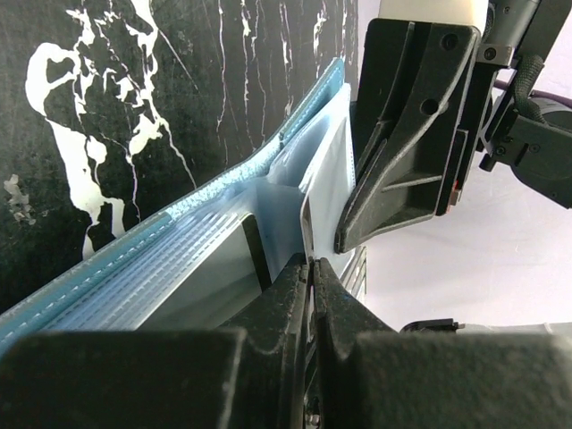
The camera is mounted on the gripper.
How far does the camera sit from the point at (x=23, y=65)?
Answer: 0.102 meters
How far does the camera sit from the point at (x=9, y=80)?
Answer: 0.099 meters
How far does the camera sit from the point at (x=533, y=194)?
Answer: 0.567 meters
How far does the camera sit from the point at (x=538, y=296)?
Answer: 0.606 meters
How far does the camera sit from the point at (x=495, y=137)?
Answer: 0.260 meters
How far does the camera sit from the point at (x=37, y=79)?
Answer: 0.106 meters
